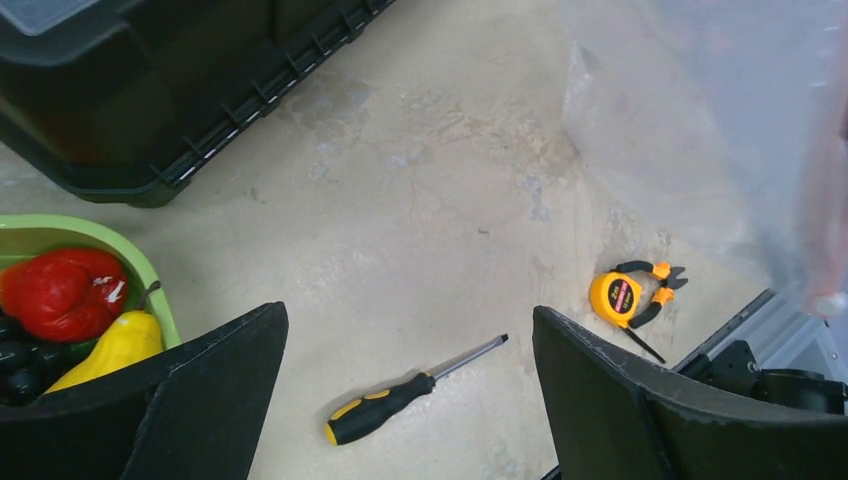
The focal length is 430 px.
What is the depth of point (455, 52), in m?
0.483
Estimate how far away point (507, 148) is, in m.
0.490
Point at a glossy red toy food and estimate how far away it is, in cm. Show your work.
Pixel: (63, 289)
Endpoints: (64, 248), (64, 341)
Size in pixels = 341 − 248 = 93 px
Real size ≈ 5.7 cm
Distance = focal length × real size ÷ size in pixels = 430 × 5.7 ÷ 93 = 26.4 cm
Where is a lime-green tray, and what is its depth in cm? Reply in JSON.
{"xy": [33, 234], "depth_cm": 25.7}
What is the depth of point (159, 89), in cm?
20.9
